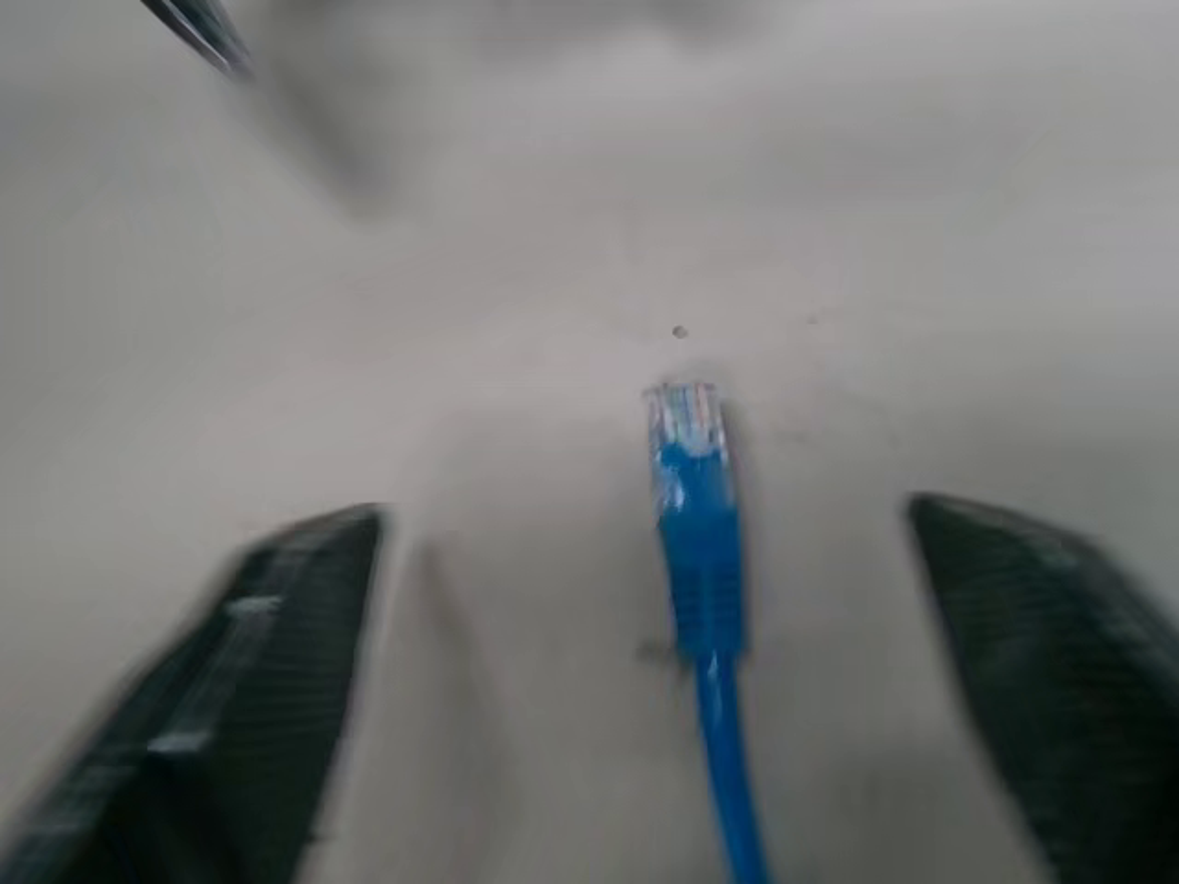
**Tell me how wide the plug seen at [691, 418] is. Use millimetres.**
approx. 11 mm

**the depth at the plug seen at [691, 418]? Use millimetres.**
approx. 114 mm

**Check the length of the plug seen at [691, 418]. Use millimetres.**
approx. 42 mm

